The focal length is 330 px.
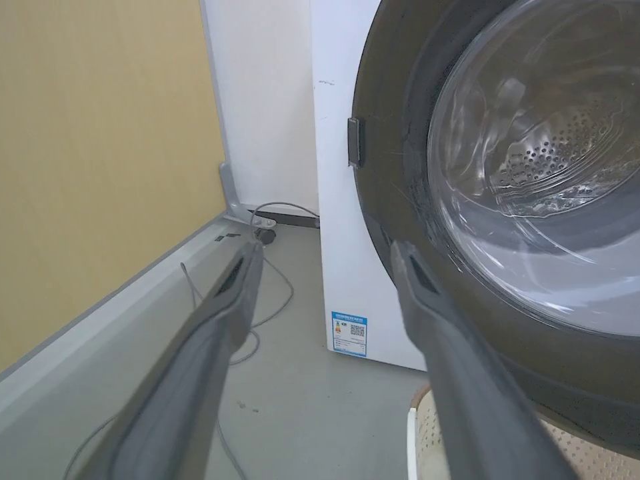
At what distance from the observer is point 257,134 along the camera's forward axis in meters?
1.082

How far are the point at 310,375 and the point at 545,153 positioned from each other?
57.8 centimetres

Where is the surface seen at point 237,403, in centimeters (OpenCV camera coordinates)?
(-16.3, 31.9, 64.5)

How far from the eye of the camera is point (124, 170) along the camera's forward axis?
0.797 metres

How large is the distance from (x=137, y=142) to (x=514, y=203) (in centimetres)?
84.0

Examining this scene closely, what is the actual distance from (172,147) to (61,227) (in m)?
0.351

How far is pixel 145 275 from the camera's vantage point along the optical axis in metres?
0.933

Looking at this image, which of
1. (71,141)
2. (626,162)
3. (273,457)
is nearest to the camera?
(626,162)

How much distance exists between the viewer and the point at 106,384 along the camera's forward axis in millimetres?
703

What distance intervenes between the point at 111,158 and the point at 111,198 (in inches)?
3.70

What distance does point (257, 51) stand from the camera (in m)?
0.940

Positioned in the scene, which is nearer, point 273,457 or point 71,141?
point 273,457

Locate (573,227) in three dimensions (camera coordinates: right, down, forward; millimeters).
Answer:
(346, -16, 423)

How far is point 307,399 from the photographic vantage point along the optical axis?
63.9 cm

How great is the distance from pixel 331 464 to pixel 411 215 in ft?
1.400

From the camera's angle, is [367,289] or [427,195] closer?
[427,195]

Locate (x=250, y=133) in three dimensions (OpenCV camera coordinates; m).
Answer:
(-0.234, -0.355, 1.087)

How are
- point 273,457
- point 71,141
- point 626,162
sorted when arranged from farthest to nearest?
point 71,141
point 273,457
point 626,162

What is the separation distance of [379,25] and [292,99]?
69.1 cm

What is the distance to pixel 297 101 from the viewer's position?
976mm

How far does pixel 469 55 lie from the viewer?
1.172 feet

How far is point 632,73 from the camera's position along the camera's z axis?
12.92 inches
